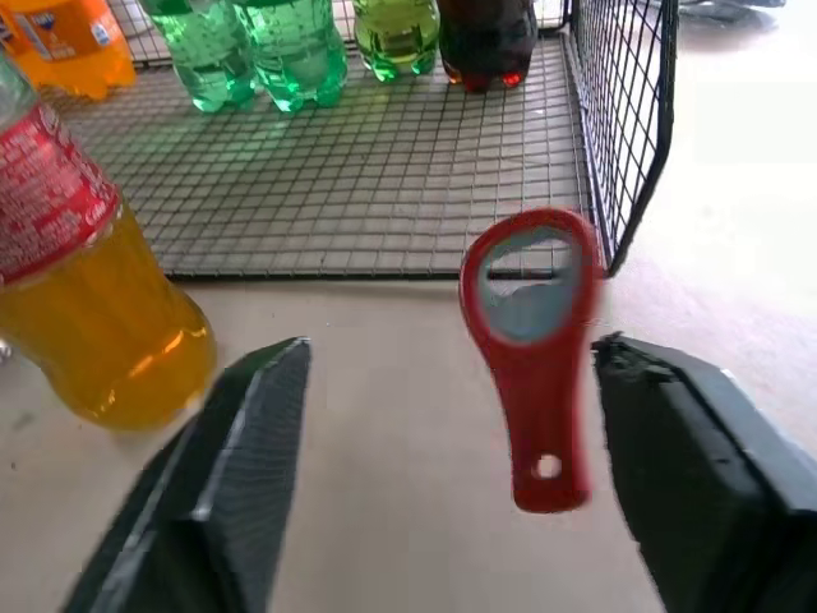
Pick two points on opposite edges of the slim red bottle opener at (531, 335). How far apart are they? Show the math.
Actual size ≈ 6.3 cm
Endpoints: (531, 210), (531, 511)
Size in pixels = 511 - 210 = 301 px
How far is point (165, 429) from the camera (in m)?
0.19
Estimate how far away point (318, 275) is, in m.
0.23
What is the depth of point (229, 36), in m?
0.31
